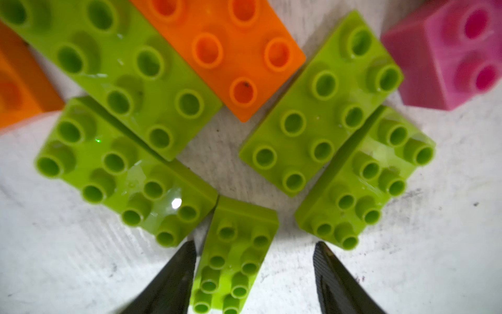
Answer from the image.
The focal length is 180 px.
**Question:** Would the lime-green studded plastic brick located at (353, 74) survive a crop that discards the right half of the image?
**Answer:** no

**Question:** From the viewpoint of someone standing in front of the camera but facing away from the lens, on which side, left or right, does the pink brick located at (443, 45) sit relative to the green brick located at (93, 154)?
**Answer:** right

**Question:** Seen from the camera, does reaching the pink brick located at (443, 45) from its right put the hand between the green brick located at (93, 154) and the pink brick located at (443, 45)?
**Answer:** no

